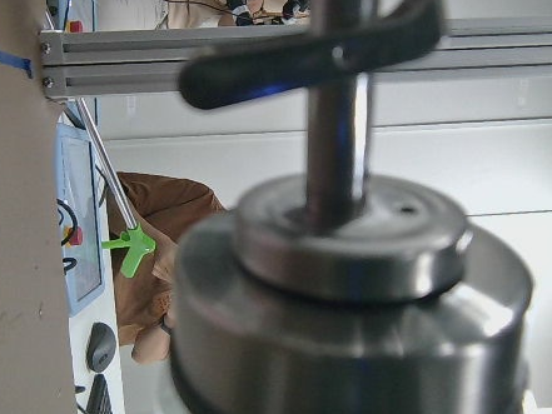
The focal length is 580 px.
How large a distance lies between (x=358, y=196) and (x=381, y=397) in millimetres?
64

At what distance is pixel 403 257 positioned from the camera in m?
0.164

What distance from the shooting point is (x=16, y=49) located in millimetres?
499

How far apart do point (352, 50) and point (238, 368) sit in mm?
97

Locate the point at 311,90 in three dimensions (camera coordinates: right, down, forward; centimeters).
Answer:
(1.1, -3.5, 17.6)

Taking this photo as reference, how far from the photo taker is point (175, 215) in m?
1.600

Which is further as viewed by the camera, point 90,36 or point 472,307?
point 90,36

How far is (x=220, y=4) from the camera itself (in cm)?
161.5

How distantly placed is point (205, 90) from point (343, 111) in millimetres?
45

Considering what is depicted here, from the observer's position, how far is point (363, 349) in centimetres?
15.4

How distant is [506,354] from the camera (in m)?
0.176

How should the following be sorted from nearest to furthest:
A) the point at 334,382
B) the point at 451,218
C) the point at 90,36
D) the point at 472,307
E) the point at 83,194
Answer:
the point at 334,382
the point at 472,307
the point at 451,218
the point at 90,36
the point at 83,194

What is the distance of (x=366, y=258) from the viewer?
162 mm

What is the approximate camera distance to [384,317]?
0.164 metres

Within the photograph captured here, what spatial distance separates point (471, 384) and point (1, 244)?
39.8 centimetres

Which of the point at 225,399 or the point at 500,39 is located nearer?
the point at 225,399

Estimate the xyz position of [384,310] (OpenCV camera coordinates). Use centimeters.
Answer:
(3.1, 3.0, 16.6)

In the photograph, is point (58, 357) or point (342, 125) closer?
point (342, 125)

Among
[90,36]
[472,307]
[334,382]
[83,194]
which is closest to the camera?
[334,382]

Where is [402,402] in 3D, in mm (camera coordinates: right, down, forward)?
(34, 52, 156)

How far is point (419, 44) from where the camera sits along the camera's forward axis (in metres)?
0.184

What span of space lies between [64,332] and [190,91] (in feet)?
1.688

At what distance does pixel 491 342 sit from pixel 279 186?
0.289 ft
